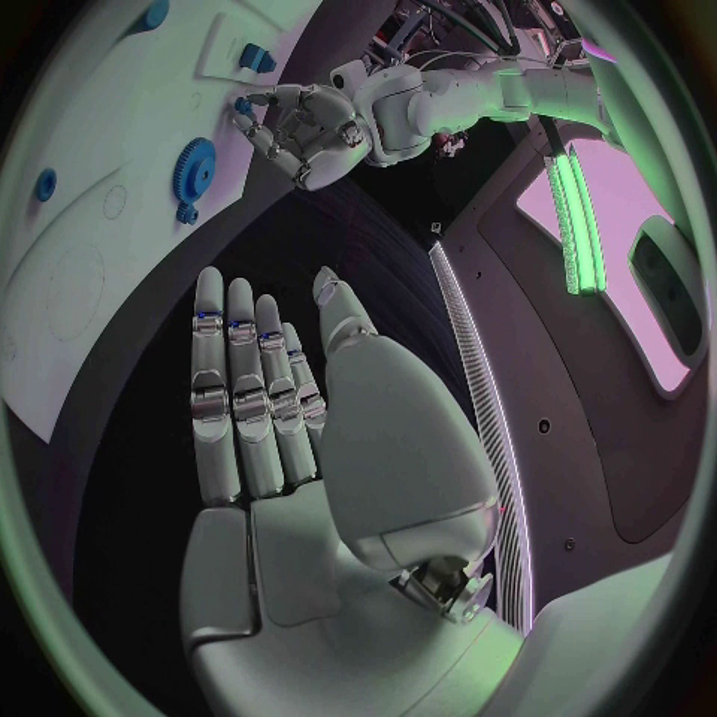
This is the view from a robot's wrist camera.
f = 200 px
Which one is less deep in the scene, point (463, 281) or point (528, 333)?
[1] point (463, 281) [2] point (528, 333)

2

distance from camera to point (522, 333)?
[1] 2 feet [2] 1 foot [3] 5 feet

3

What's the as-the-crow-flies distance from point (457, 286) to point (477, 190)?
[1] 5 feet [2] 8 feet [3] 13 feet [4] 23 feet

1

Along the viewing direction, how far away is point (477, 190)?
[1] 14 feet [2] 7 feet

2

